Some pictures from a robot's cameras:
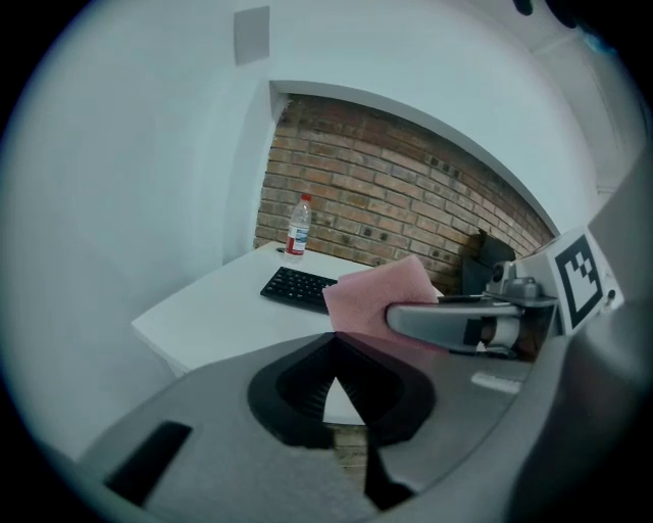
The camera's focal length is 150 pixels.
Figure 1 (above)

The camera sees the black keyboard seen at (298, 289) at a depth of 12.6 in.
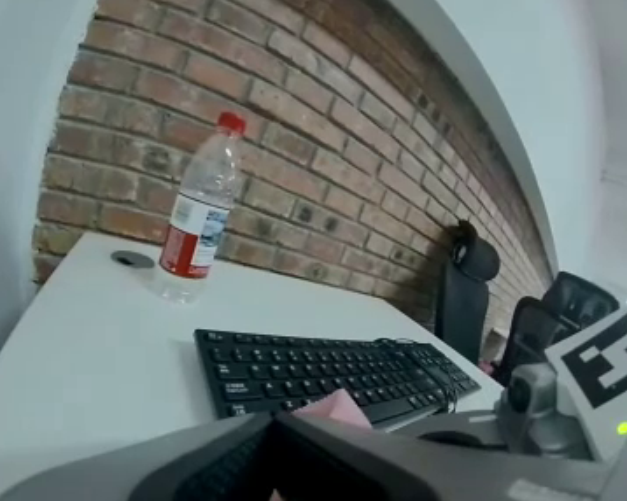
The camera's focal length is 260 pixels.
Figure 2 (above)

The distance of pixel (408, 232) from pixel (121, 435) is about 32.7 in.
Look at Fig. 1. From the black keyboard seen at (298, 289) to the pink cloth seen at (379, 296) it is 8.6 in.
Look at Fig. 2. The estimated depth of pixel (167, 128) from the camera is 15.5 in.
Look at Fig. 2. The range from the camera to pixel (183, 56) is 14.6 in.
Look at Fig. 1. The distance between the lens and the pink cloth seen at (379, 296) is 5.4 in.
